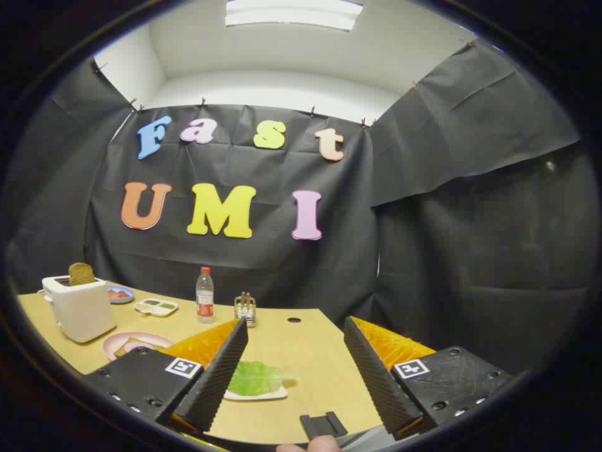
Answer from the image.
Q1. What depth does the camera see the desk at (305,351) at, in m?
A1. 0.434 m from the camera.

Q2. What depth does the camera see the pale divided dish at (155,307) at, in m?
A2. 0.555 m from the camera.

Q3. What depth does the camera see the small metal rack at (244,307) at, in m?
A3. 0.608 m from the camera.

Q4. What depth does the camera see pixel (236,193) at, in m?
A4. 1.045 m from the camera.

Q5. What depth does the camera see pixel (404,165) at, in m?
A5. 0.882 m from the camera.

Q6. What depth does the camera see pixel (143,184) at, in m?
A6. 0.898 m from the camera.

